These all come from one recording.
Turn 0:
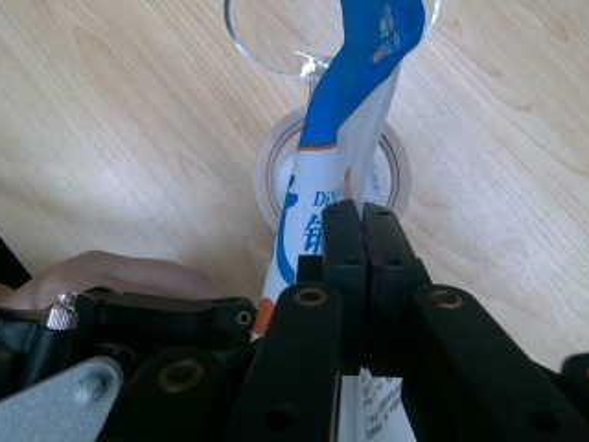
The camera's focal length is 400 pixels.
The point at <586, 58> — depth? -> I'd estimate 28.4 cm.
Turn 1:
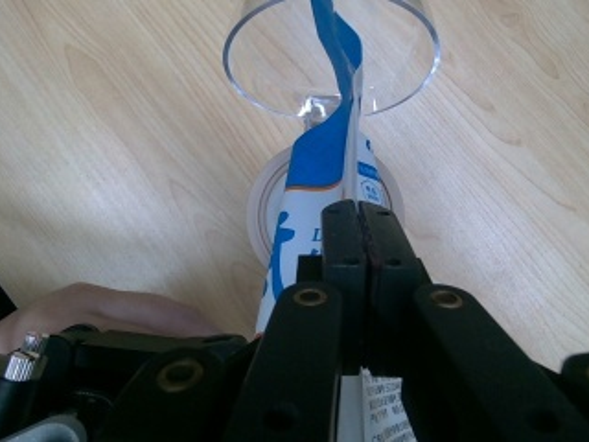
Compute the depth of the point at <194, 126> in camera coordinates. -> About 29.8 cm from the camera.
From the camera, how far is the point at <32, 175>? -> About 29.9 cm.
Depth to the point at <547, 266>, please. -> It's about 28.4 cm away.
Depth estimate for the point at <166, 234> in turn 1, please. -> Somewhere near 29.4 cm.
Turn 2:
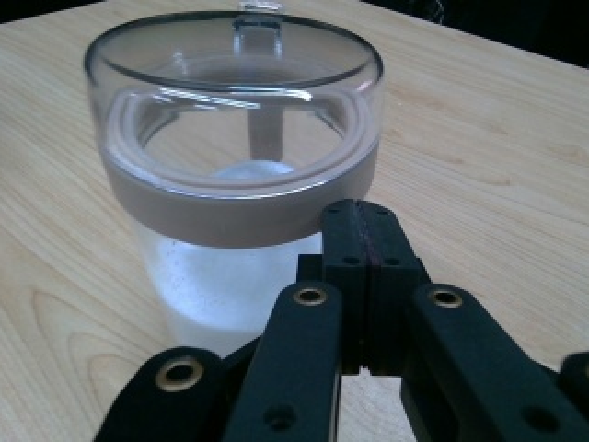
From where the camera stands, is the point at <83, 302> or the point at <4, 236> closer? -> The point at <83, 302> is nearer.
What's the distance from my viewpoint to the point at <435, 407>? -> It's roughly 6.4 cm from the lens.
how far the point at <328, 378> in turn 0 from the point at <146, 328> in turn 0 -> approx 10.5 cm
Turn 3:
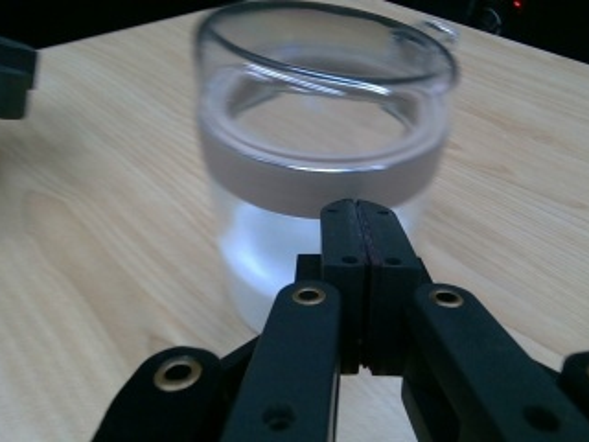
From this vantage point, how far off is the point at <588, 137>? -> 28.1 cm or so.
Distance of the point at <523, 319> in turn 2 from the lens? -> It's about 17.3 cm away.
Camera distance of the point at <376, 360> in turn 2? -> Close to 8.0 cm.
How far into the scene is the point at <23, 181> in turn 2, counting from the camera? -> Around 23.3 cm.
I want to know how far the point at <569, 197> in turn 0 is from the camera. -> That's 28.1 cm.
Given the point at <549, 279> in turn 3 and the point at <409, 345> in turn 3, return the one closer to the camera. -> Pretty sure it's the point at <409, 345> in turn 3.
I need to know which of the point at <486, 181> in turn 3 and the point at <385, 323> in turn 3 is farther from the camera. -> The point at <486, 181> in turn 3.
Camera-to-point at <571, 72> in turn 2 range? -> The depth is 36.0 cm.
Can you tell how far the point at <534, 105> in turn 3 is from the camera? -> That's 31.3 cm.
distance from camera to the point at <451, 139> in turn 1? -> 29.2 cm from the camera.
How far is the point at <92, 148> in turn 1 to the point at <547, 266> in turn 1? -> 34.5 cm or so.
